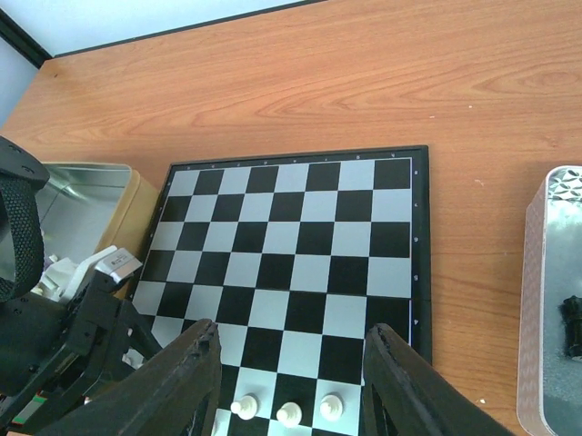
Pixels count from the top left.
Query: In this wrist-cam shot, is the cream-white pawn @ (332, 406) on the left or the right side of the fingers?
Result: Right.
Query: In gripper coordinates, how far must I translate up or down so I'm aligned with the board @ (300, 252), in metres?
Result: 0.099 m down.
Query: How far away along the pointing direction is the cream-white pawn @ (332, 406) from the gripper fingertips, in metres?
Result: 0.082 m.
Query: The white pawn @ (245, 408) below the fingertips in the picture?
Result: Yes.
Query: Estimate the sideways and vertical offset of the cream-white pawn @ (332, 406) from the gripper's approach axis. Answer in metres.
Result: 0.026 m to the right and 0.151 m down.
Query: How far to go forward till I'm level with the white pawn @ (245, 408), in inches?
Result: 3.6 in.
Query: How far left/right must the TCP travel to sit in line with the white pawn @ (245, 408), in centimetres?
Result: 3.5 cm to the left.
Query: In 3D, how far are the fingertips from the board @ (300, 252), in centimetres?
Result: 21.5 cm.
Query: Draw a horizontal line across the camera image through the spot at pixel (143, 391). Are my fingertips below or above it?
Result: Above.
